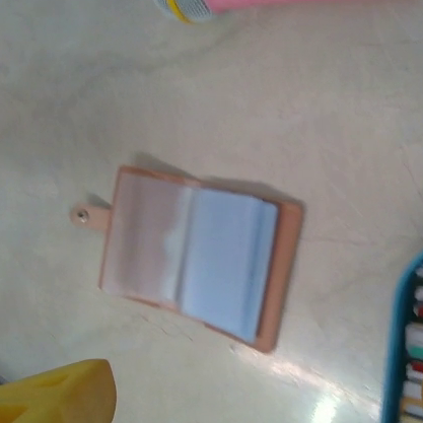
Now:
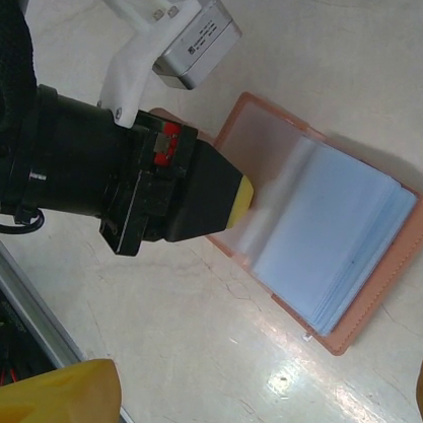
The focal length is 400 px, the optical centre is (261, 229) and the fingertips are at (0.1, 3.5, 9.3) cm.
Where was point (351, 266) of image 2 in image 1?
[252, 278]
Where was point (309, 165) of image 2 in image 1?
[196, 209]
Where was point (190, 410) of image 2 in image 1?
out of view
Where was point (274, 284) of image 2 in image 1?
[203, 315]
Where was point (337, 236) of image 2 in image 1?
[232, 259]
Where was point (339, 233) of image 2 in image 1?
[233, 256]
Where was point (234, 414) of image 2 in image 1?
out of view
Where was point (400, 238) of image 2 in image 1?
[278, 243]
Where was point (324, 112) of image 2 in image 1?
[191, 163]
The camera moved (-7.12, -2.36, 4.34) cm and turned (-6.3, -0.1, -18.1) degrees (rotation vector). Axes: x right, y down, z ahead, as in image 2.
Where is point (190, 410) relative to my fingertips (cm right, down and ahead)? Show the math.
In image 1: out of view, so can't triangulate
Depth by eye: about 30.0 cm
Right of the camera = (x - centre x) * depth / focal length = (190 - 261) * 30.0 / 400 = -5.3 cm
Down from the camera = (y - centre y) * depth / focal length = (410 - 229) * 30.0 / 400 = 13.6 cm
Offset = (right, down, depth) - fingertips = (-5.3, 13.6, 30.0) - (0.1, 3.5, 9.3) = (-5.4, 10.1, 20.7) cm
Is that point where the fingertips would close? no
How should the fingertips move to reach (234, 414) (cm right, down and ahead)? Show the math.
In image 1: out of view, so can't triangulate
Depth by eye: about 28.1 cm
Right of the camera = (x - centre x) * depth / focal length = (234 - 261) * 28.1 / 400 = -1.9 cm
Down from the camera = (y - centre y) * depth / focal length = (414 - 229) * 28.1 / 400 = 13.0 cm
Offset = (right, down, depth) - fingertips = (-1.9, 13.0, 28.1) - (0.1, 3.5, 9.3) = (-2.0, 9.5, 18.8) cm
Is that point where the fingertips would close? no
